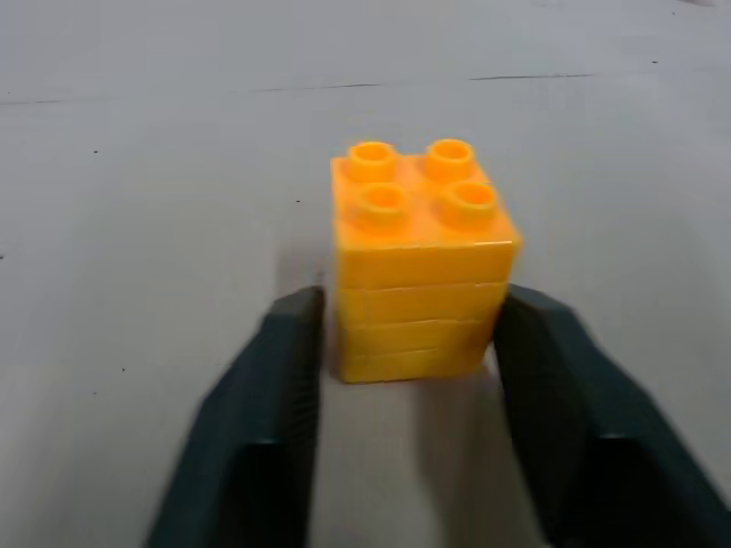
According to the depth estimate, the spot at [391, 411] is 94mm from the camera.
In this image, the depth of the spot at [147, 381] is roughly 100mm.
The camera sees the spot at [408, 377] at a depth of 94mm.
